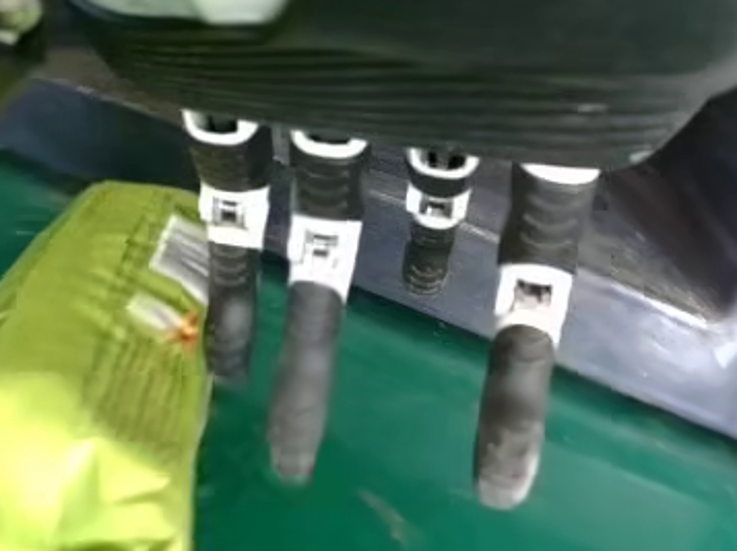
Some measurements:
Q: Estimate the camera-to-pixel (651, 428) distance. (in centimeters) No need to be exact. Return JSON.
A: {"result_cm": 24}
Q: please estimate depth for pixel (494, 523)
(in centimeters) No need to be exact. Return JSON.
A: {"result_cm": 18}
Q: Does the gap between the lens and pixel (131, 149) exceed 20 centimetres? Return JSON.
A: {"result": true}
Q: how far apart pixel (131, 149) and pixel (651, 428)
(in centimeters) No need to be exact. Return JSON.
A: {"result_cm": 21}
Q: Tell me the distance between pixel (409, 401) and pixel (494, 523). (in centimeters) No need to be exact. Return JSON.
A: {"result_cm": 5}
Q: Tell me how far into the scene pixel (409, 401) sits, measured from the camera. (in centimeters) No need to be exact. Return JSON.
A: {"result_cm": 22}
